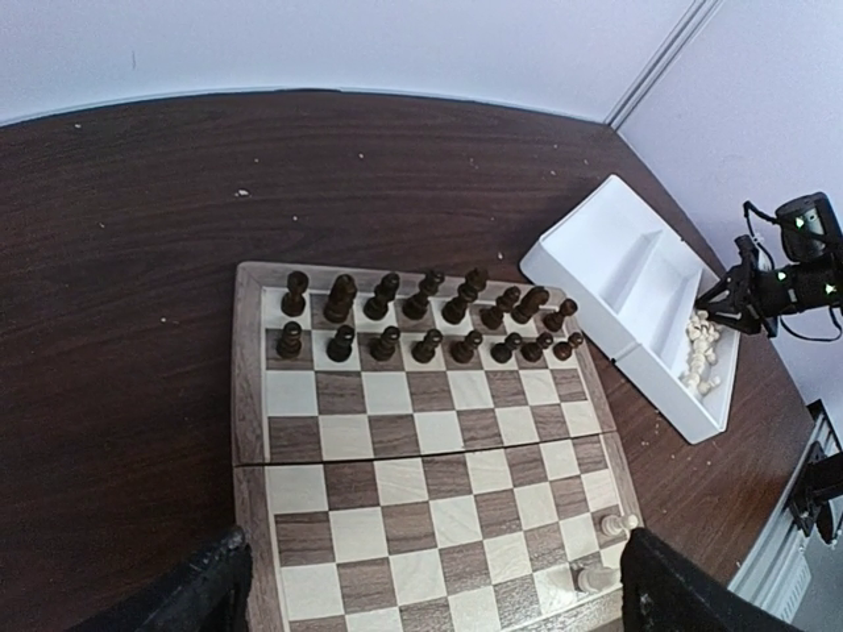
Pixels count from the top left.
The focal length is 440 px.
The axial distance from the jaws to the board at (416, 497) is 12.6 centimeters.
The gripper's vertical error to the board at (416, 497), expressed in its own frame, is 10.9 centimeters down.
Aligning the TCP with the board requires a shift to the left.
